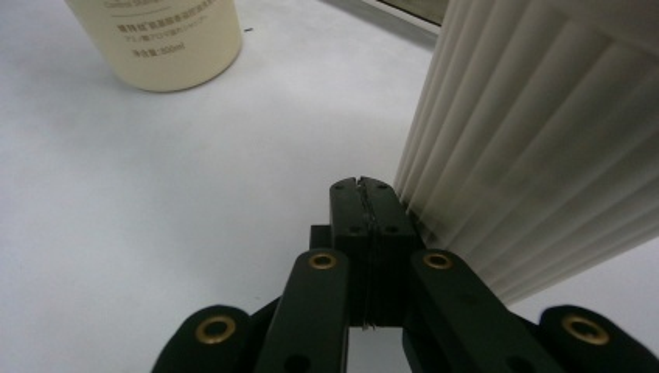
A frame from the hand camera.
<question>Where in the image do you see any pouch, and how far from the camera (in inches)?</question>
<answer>The camera can't see the pouch from here.</answer>
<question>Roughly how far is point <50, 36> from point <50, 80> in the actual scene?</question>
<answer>1.8 inches</answer>
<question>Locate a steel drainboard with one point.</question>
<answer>I don't see any steel drainboard in this image.</answer>
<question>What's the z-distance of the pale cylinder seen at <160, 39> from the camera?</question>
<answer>6.3 inches</answer>
